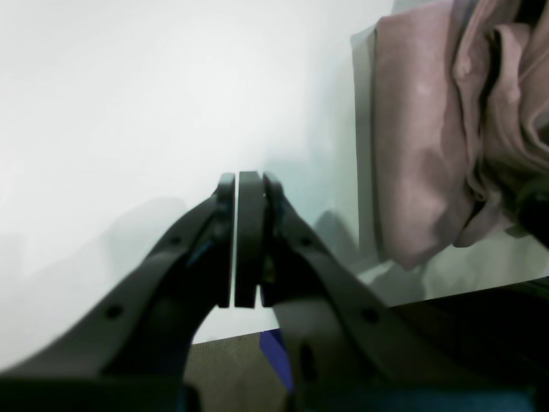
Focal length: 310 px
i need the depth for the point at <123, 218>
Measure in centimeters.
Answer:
Approximately 14.4 centimeters.
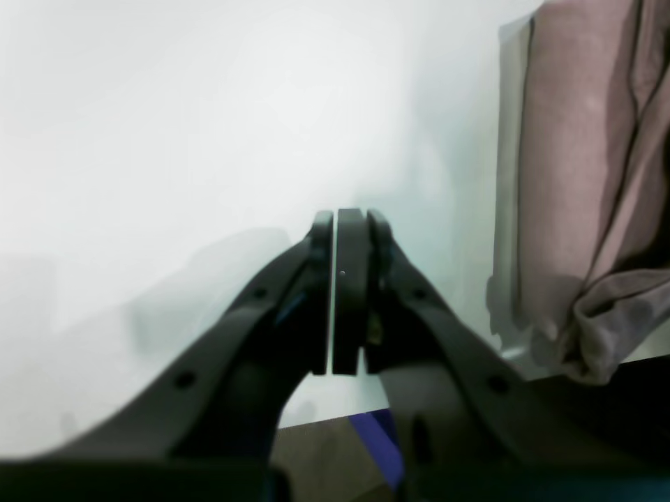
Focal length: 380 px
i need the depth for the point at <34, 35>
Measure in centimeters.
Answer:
Approximately 10.8 centimeters.
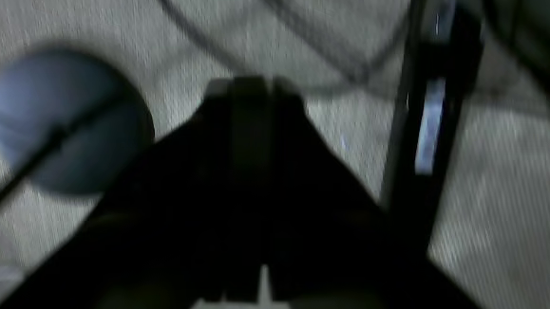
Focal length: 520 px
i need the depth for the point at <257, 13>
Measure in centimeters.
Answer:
Approximately 28.6 centimeters.
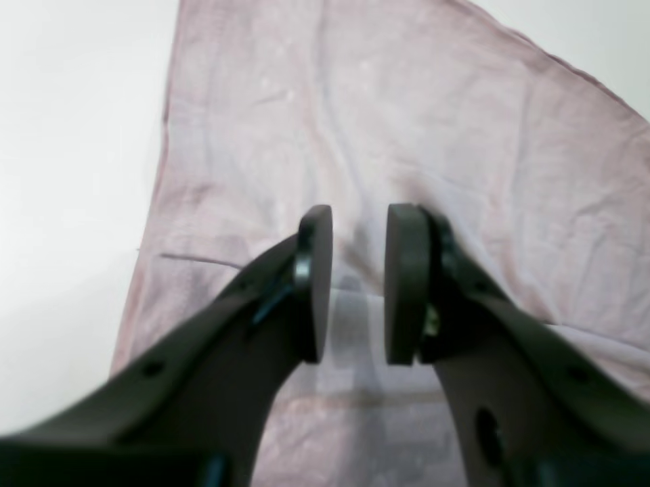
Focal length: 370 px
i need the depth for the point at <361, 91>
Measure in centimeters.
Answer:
Approximately 20.0 centimeters.
